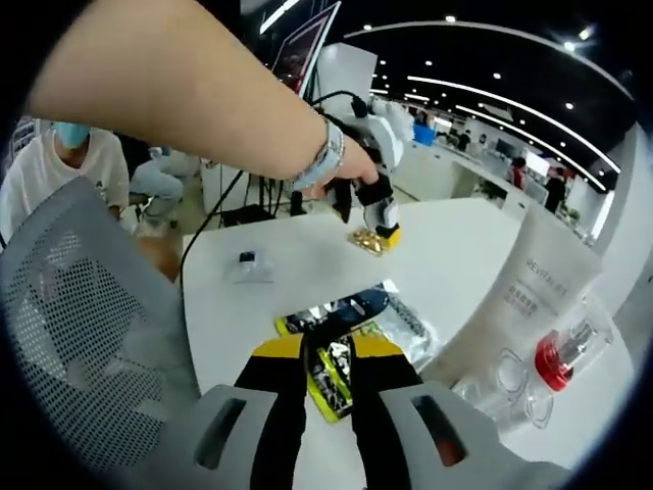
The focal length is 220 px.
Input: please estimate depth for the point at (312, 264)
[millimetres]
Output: 295 millimetres.
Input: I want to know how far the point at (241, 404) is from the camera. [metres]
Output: 0.048 metres.
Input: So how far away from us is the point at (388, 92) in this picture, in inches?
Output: 168.1 inches.
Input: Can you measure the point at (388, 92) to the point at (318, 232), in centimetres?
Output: 557.4 centimetres.
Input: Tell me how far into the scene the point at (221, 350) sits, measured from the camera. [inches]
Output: 6.7 inches.
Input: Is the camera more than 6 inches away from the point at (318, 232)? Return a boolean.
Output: True
